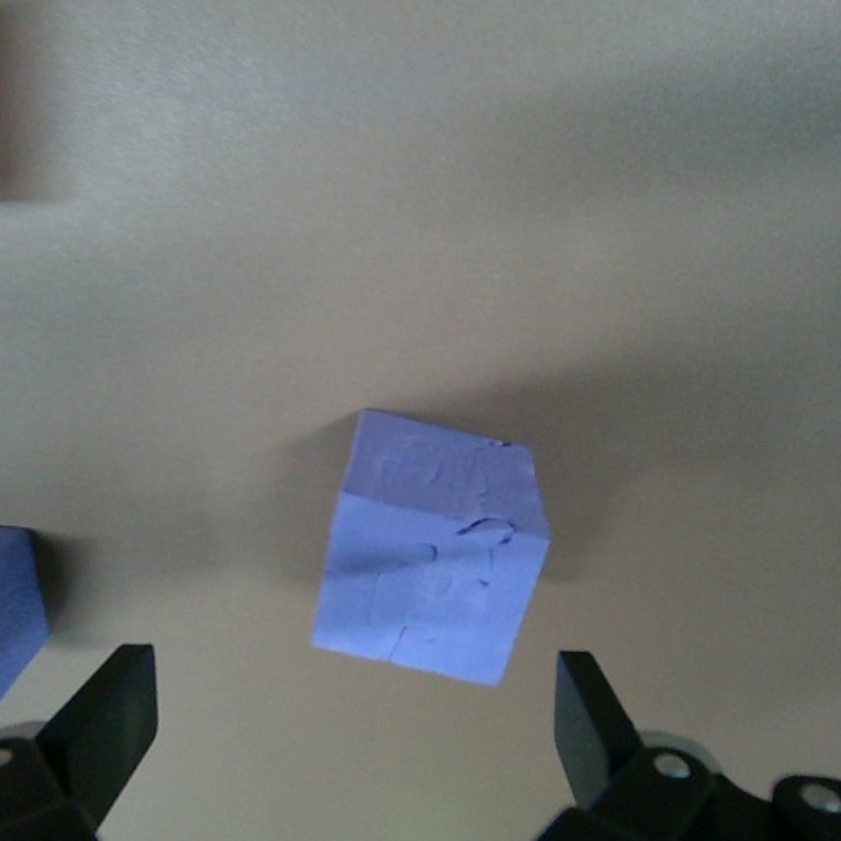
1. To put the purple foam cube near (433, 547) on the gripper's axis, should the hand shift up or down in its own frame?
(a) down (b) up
b
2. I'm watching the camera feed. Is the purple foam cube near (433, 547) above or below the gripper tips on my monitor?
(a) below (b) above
b
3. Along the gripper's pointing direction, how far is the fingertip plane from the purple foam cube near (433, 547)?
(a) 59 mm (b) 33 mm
b
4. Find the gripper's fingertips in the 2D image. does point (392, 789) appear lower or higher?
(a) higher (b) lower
b
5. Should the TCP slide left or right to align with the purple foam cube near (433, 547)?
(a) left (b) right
b
